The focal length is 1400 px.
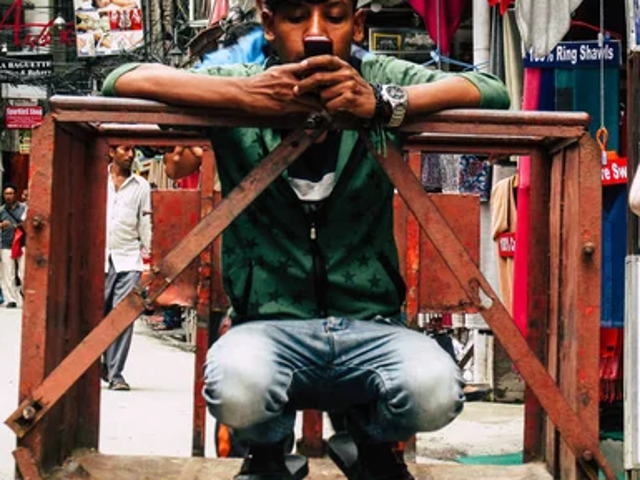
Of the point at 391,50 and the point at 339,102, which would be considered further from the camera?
the point at 391,50

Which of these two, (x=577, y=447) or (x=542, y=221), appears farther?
(x=542, y=221)

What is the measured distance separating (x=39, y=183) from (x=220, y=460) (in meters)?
0.92

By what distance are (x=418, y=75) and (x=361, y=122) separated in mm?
421

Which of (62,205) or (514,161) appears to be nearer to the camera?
(62,205)

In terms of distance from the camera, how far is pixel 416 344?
2918 mm

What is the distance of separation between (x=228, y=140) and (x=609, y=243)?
4612 millimetres

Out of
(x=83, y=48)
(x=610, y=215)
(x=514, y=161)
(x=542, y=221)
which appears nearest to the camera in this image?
(x=542, y=221)

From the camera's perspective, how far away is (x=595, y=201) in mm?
2866

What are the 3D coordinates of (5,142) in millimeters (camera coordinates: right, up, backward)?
(-9330, 2909, -41903)

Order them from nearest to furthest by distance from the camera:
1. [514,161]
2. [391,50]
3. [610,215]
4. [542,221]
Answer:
[542,221] → [610,215] → [514,161] → [391,50]

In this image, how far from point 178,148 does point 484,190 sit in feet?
21.0

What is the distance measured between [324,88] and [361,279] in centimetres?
54

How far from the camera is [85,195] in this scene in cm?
336

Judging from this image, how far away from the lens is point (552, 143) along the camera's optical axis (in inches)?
126

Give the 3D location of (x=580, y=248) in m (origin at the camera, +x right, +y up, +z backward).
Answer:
(0.54, -0.02, -2.87)

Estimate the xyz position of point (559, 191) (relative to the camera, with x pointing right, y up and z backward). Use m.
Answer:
(0.54, 0.11, -3.16)

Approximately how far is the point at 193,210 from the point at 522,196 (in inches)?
129

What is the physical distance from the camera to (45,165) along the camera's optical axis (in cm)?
286

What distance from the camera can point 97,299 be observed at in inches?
134

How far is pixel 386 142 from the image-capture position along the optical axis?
2.77 meters

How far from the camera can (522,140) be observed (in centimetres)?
331

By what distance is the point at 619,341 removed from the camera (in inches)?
298
